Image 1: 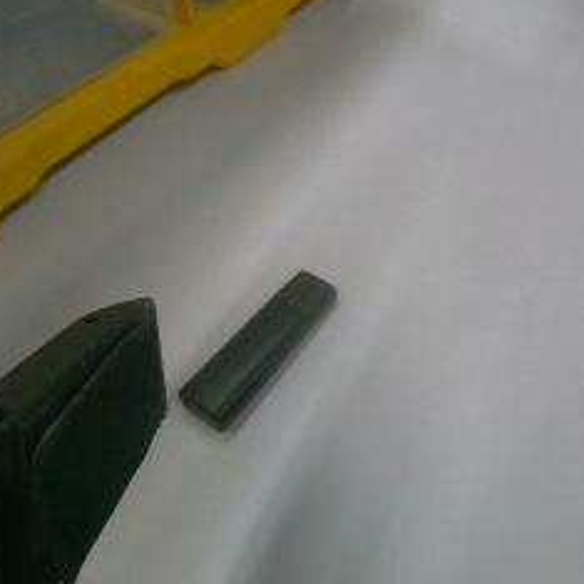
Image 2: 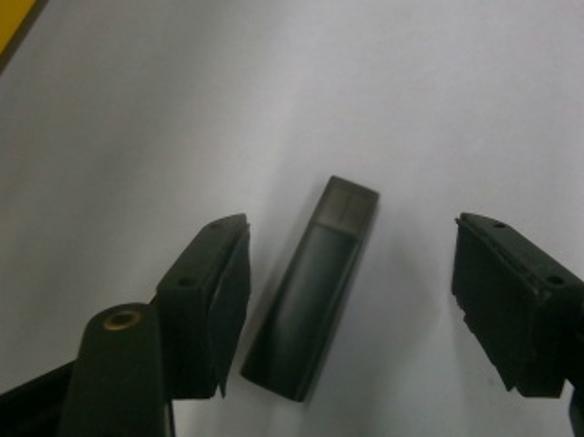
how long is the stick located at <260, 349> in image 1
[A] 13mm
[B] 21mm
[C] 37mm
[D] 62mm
D
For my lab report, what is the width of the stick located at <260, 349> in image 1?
18mm.
